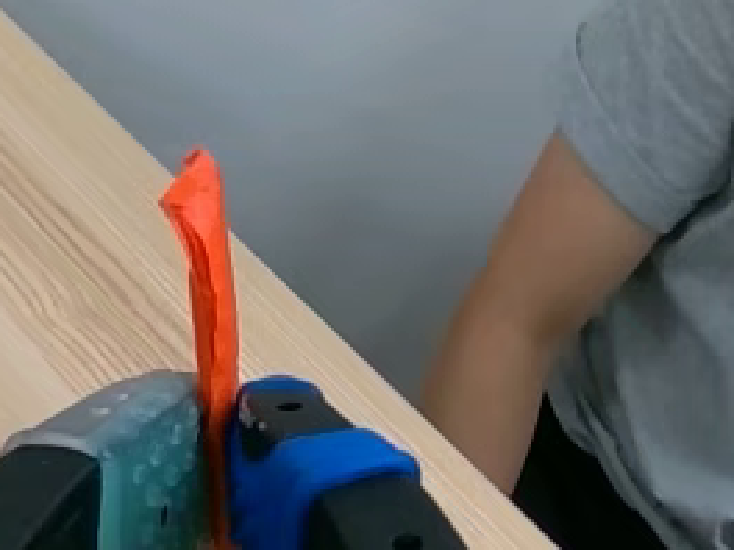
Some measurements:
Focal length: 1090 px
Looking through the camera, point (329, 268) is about 44.3 inches away.
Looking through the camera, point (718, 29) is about 25.3 inches away.
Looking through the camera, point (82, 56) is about 37.7 inches away.
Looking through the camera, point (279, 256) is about 43.8 inches away.
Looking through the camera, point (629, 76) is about 26.5 inches away.
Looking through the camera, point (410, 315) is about 46.1 inches away.
